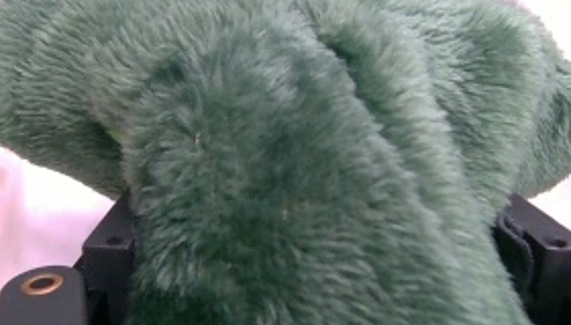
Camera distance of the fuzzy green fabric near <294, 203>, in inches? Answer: 2.4 in
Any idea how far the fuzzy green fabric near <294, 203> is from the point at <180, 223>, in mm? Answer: 16 mm
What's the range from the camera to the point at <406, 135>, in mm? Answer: 64 mm
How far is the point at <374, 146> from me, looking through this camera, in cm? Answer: 6.2 cm
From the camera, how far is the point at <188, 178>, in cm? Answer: 6.2 cm
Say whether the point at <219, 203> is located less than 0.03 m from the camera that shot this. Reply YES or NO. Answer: NO
